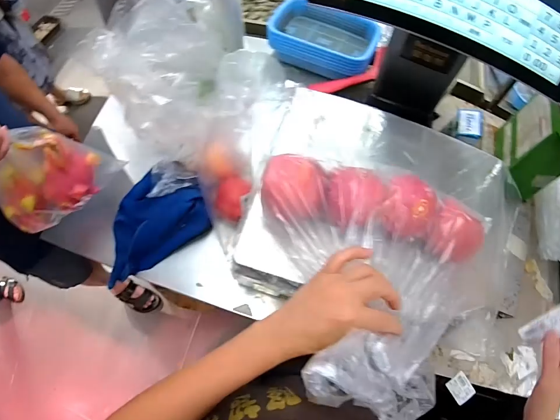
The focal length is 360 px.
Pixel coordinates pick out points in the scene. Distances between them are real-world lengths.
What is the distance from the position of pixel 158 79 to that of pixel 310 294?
1.130 ft

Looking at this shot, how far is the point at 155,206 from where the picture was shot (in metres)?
0.597

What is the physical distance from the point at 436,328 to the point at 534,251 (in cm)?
45.5

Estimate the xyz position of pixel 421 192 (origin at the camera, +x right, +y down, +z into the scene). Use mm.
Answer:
(170, -24, 408)

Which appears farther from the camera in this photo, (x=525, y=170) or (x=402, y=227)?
(x=525, y=170)

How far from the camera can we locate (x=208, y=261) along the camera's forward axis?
0.587m

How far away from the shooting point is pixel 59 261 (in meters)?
0.743

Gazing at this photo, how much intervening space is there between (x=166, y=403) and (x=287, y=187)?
0.841 ft

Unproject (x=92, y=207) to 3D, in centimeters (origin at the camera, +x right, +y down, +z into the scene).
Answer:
(-37.2, -1.4, 64.7)

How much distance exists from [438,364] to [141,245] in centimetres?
54.1

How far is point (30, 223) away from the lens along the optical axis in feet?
1.552

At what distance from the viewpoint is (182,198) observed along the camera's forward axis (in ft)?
1.935

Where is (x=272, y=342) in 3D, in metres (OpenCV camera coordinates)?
(-0.007, 0.124, 0.320)

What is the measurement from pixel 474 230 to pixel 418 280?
0.345 feet

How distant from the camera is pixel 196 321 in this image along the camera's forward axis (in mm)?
1313

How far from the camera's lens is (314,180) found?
39.6cm

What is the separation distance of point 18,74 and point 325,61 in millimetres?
659

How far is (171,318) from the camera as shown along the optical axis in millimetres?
1314

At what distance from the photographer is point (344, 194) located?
0.388 metres
